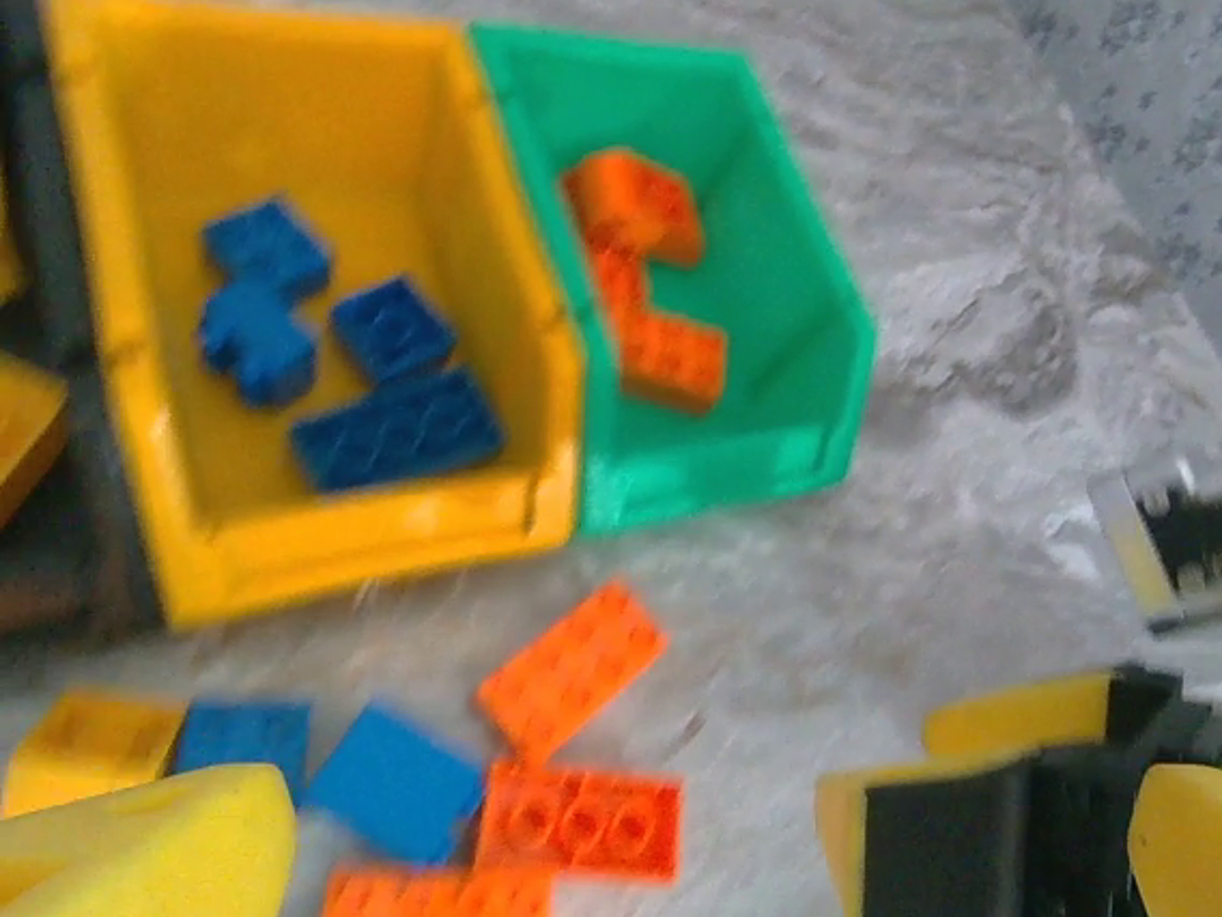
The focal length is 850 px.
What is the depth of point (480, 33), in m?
0.296
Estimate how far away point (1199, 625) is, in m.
0.185
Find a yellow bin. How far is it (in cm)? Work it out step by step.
Pixel: (356, 543)
Endpoints: (94, 314), (529, 218)
Apparent size = sqrt((529 - 94)**2 + (314 - 218)**2) = 445 px
Physical size ~ 12.4 cm
Depth = focal length * physical size / apparent size = 850 * 12.4 / 445 = 23.7 cm
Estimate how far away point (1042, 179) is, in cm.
56.2
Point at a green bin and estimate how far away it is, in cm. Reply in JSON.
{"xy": [807, 334], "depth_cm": 33.9}
